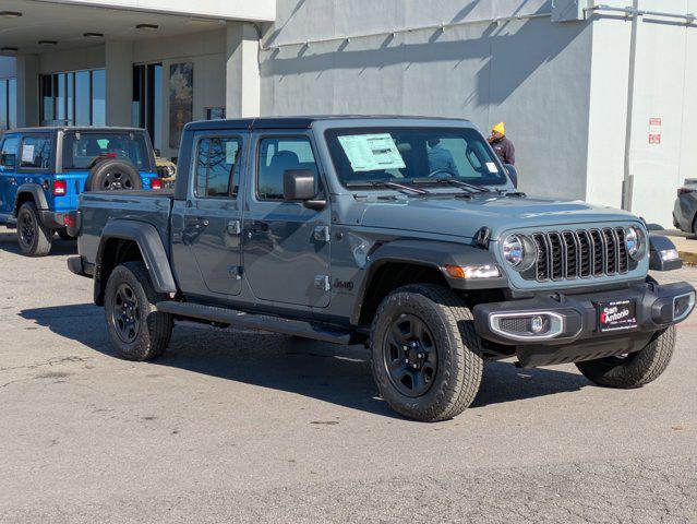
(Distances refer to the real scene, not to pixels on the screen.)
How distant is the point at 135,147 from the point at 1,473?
11.1 metres

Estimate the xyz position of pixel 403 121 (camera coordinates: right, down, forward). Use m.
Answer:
(0.38, -0.99, 7.96)

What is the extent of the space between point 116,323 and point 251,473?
3.64 meters

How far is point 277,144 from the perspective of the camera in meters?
7.88

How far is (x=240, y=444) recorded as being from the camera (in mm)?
6309

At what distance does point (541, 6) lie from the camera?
2081cm

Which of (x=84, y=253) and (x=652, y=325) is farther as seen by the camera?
(x=84, y=253)

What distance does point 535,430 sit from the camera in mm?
6582

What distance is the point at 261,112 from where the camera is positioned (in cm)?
2839

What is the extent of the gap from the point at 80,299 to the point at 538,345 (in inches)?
273

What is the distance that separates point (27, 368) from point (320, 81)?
736 inches

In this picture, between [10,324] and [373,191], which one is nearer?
[373,191]

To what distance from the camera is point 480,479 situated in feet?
18.4

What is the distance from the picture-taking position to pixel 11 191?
17281mm

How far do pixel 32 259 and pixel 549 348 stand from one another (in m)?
11.5

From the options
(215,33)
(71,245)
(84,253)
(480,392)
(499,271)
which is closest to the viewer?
(499,271)

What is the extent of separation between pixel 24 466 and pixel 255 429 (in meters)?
1.37

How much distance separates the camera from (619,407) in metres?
7.19

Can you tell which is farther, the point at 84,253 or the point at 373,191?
the point at 84,253

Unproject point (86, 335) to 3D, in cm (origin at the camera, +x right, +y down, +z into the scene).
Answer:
(-233, 66, 1005)

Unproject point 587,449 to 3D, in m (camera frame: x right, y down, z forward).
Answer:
(1.31, 1.02, 6.18)

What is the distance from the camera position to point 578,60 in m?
20.2

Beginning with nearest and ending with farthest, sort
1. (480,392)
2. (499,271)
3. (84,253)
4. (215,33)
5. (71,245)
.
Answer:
(499,271) → (480,392) → (84,253) → (71,245) → (215,33)
